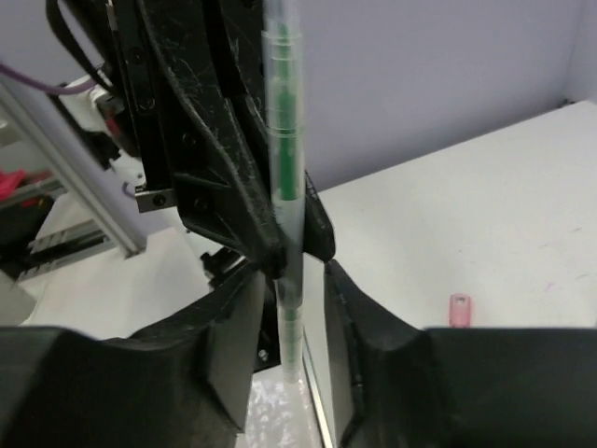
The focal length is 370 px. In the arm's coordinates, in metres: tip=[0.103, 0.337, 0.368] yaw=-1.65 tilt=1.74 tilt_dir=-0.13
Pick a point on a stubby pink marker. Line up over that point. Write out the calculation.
Stubby pink marker: pixel (461, 302)
Spot straight below the gripper: (292, 268)
Gap right in the image ≈ 0.128 m
Gap up in the image ≈ 0.204 m (measured in the arm's xy plane; from this camera angle, the point appears below the landing spot)
Image right, in the arm's axes = (cos(yaw), sin(yaw)) = (cos(-1.65), sin(-1.65)) = (-0.079, -0.997)
Image up, in the arm's axes = (-sin(yaw), cos(yaw)) = (0.997, -0.079)
Move = gap right × image right + gap up × image up = 0.128 × (-0.079, -0.997) + 0.204 × (0.997, -0.079) = (0.193, -0.144) m
New position = tip + move = (0.103, 0.337) + (0.193, -0.144) = (0.296, 0.193) m
Distance to move = √(0.193² + (-0.144)²) = 0.241 m
Lined up to begin with (within 0.02 m)? 0.241 ≥ 0.02, so no
